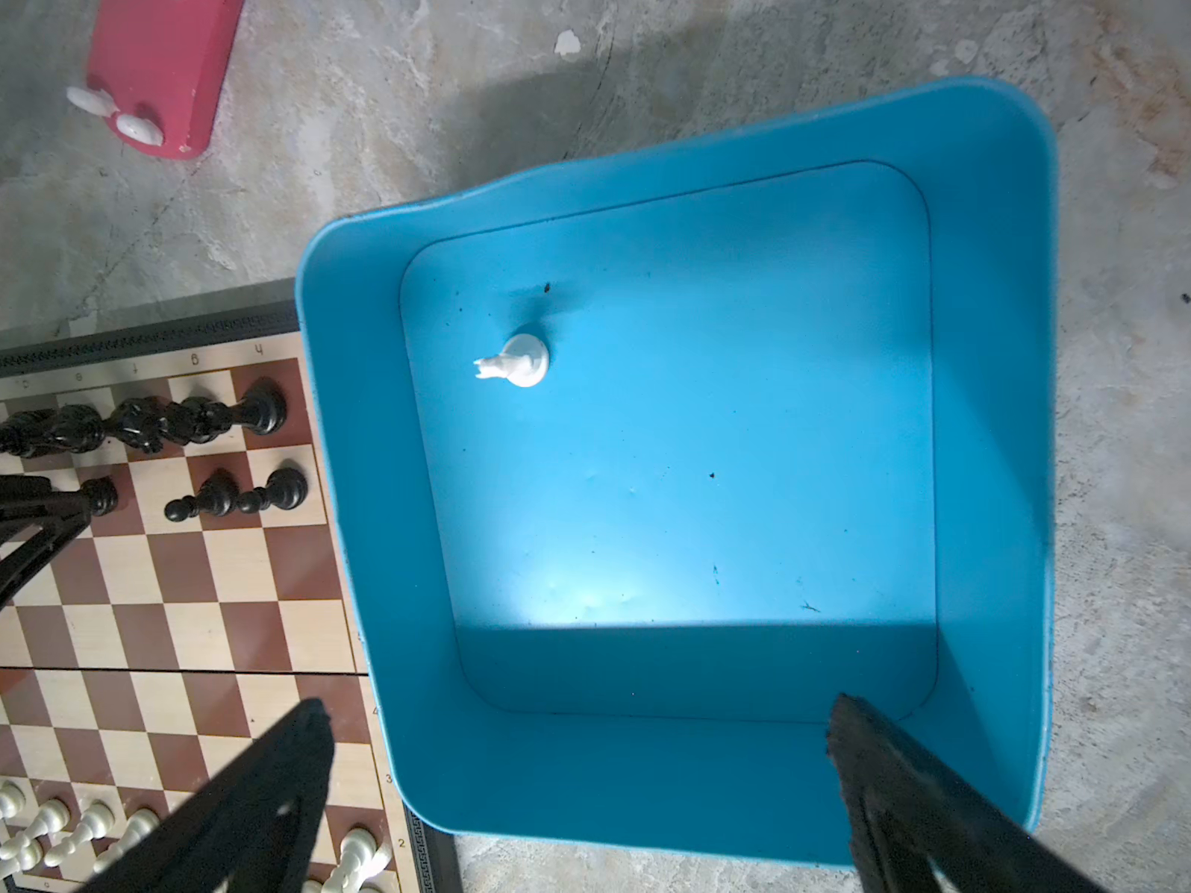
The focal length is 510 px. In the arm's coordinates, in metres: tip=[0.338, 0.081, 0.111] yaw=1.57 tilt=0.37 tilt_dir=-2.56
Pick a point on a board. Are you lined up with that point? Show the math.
Board: at (177, 630)
Where the gripper would land: (629, 534)
Offset right in the picture ≈ -0.205 m
Offset up in the picture ≈ -0.051 m
Picture right, in the arm's axes = (cos(yaw), sin(yaw)) = (cos(1.57), sin(1.57)) = (0.001, 1.000)
Picture up, in the arm's axes = (-sin(yaw), cos(yaw)) = (-1.000, 0.001)
Move = offset right * picture right + offset up * picture up = -0.205 * (0.001, 1.000) + (-0.051) * (-1.000, 0.001) = (0.051, -0.205) m
Target = tip + move = (0.338, 0.081) + (0.051, -0.205) = (0.389, -0.124) m
Length of the move = sqrt(0.051^2 + (-0.205)^2) = 0.211 m
Lined up (within 0.02 m)? 0.211 >= 0.02, so no
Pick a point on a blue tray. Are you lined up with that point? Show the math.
Blue tray: at (685, 540)
Where the gripper would land: (629, 534)
Offset right in the picture ≈ 0.021 m
Offset up in the picture ≈ -0.001 m
Picture right, in the arm's axes = (cos(yaw), sin(yaw)) = (cos(1.57), sin(1.57)) = (0.001, 1.000)
Picture up, in the arm's axes = (-sin(yaw), cos(yaw)) = (-1.000, 0.001)
Move = offset right * picture right + offset up * picture up = 0.021 * (0.001, 1.000) + (-0.001) * (-1.000, 0.001) = (0.001, 0.021) m
Target = tip + move = (0.338, 0.081) + (0.001, 0.021) = (0.339, 0.102) m
Length of the move = sqrt(0.001^2 + 0.021^2) = 0.021 m
Lined up (within 0.02 m)? 0.021 >= 0.02, so no
